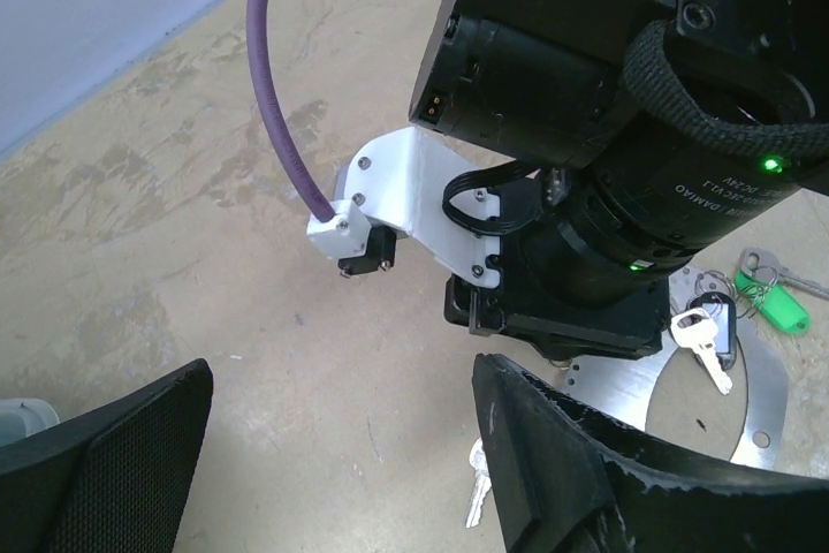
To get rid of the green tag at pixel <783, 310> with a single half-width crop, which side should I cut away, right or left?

right

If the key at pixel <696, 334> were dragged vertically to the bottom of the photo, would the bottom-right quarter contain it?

yes

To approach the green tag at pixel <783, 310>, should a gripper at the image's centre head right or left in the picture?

right

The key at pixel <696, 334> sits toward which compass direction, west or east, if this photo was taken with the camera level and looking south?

west

